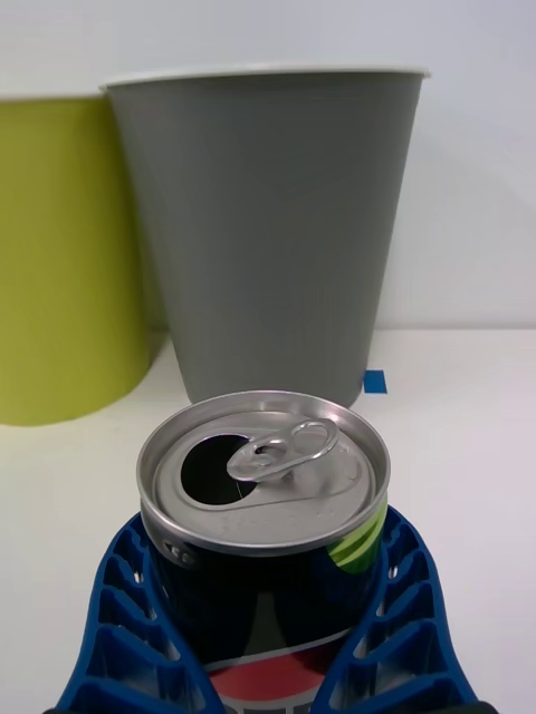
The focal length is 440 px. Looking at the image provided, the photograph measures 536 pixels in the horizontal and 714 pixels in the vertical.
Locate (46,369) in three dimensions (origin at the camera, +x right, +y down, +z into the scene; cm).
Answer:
(-16.4, 0.7, 33.0)

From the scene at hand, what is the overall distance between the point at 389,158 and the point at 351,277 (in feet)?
0.235

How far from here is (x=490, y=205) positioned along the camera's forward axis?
15.96 inches

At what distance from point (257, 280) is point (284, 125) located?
0.086 meters

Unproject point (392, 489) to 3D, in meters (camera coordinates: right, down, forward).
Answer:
(0.081, 0.081, 0.275)

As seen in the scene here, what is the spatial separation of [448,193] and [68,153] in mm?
322

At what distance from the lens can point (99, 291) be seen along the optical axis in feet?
1.085

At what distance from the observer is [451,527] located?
0.247 meters

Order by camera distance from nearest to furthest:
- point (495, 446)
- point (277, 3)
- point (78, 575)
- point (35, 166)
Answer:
point (78, 575)
point (35, 166)
point (495, 446)
point (277, 3)

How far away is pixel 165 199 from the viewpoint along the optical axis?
250 mm

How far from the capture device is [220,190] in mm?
232

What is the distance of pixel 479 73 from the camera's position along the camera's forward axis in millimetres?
353

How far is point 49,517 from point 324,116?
276mm

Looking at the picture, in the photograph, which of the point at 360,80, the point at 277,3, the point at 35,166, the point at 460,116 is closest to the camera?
the point at 360,80

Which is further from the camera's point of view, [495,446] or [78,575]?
[495,446]

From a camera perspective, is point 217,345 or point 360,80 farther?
point 217,345

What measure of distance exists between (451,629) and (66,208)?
0.323 meters

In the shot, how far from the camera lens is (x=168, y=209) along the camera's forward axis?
0.831 ft

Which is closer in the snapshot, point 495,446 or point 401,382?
point 495,446

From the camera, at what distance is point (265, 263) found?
0.844ft

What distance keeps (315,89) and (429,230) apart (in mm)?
258

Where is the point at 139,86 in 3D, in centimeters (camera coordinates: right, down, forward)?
(-6.2, -13.6, 21.6)

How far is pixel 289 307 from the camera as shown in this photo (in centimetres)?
27.6
